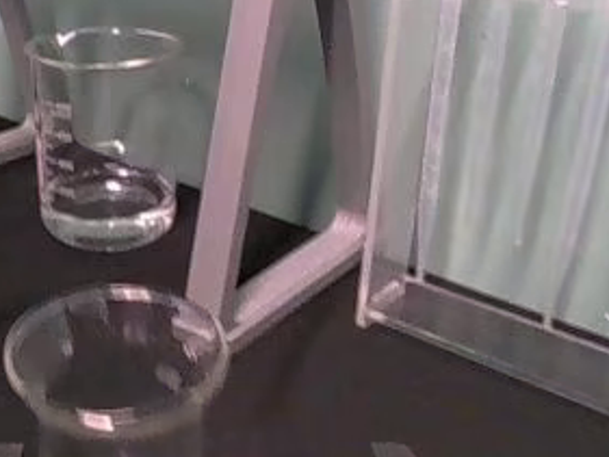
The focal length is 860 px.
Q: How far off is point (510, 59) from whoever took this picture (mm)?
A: Roughly 434 millimeters.
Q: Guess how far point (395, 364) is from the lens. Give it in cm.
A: I'd estimate 43 centimeters.
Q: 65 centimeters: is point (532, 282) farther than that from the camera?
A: no
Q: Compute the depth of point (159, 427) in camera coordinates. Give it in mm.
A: Approximately 158 millimeters.
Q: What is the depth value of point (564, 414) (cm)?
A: I'd estimate 40 centimeters.
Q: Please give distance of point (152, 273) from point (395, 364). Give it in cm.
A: It's about 15 centimeters.
